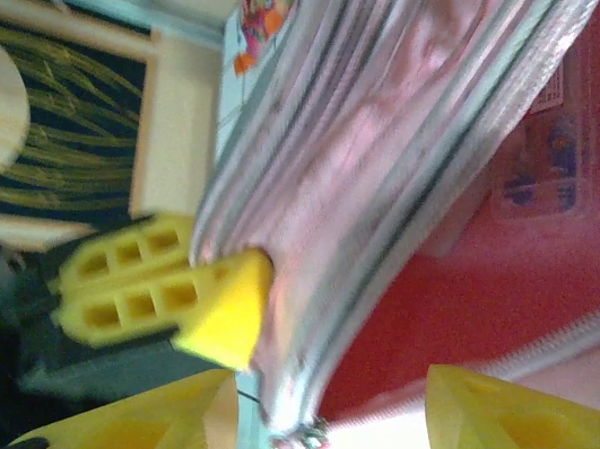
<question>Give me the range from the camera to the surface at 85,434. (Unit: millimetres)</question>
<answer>68 mm.</answer>
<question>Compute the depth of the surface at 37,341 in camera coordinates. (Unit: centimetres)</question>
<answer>14 cm.</answer>
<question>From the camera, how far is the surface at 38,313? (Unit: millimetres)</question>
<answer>144 mm.</answer>
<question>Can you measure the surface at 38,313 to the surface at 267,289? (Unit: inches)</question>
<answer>3 in.</answer>
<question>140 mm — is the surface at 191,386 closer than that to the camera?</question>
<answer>Yes.</answer>
